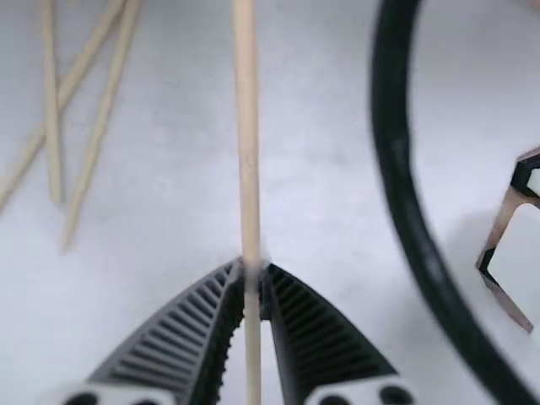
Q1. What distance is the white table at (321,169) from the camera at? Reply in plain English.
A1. From the viewpoint of this photo, the white table at (321,169) is 20.9 cm away.

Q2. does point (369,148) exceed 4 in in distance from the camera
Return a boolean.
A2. true

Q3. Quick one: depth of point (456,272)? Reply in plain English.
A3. The depth of point (456,272) is 22.5 cm.

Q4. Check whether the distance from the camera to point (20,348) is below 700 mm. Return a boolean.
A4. true

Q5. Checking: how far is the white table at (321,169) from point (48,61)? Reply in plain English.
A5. Between the white table at (321,169) and point (48,61), the distance is 15.4 cm.

